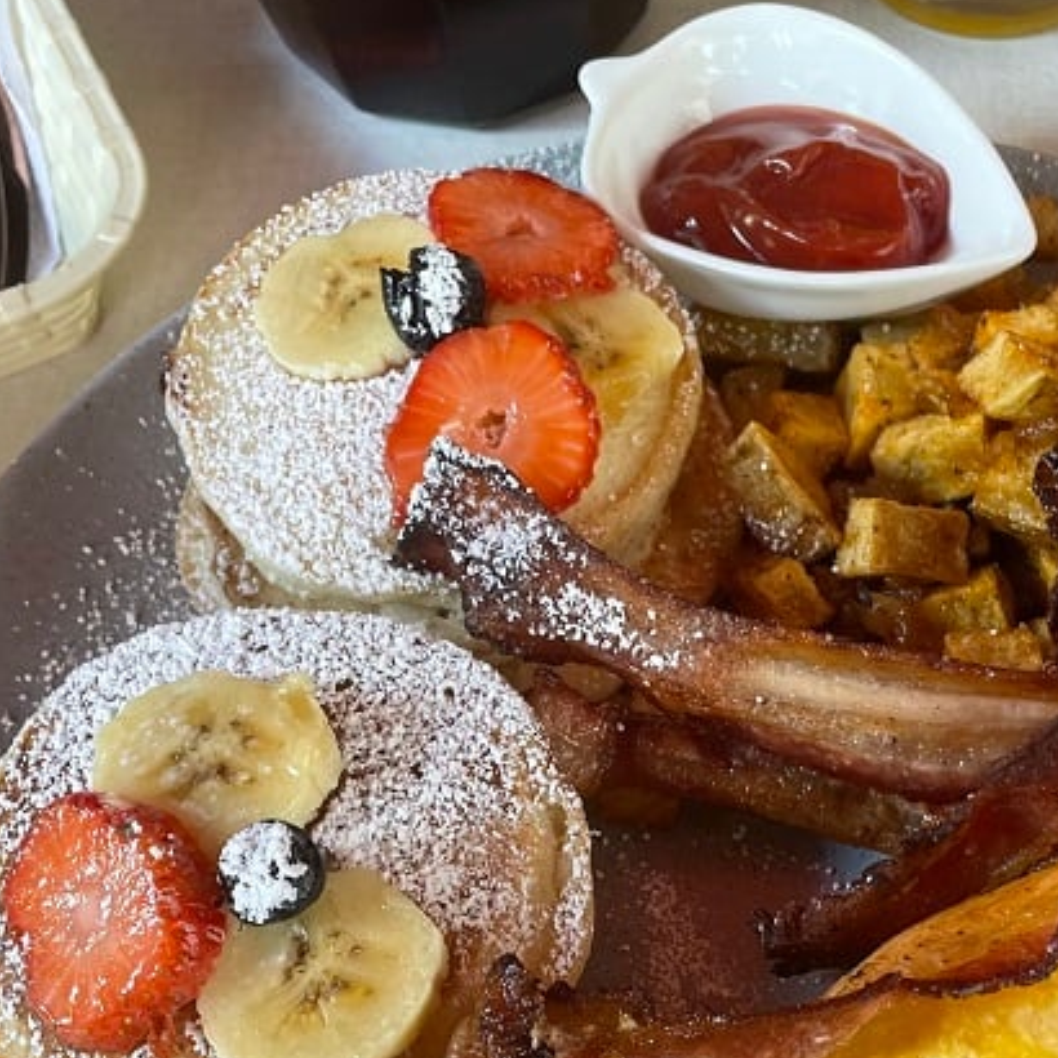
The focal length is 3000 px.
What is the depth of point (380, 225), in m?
0.504
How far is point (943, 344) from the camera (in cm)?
50.9
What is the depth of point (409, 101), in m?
0.578
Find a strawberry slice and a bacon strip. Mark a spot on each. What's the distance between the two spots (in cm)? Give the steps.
Strawberry slice: pixel (112, 919), depth ≈ 42.2 cm
Bacon strip: pixel (963, 945), depth ≈ 43.1 cm
Gap across the image ≈ 12.0 cm
Depth gap = 43.1 − 42.2 = 0.9 cm
Total distance = √(gap across the image² + depth gap²) = √(12.0² + 0.9²) = 12.0 cm
